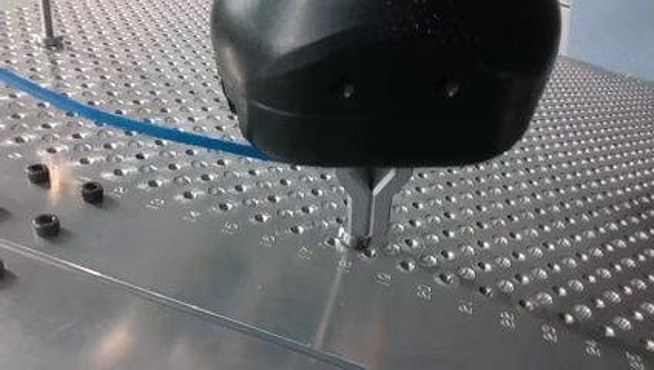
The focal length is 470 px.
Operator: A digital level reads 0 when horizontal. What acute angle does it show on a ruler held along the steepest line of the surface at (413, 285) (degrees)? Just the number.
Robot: 0
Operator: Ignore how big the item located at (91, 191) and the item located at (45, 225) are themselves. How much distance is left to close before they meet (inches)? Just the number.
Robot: 0.8
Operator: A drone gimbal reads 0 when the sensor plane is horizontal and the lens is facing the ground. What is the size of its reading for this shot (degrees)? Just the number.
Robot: 58
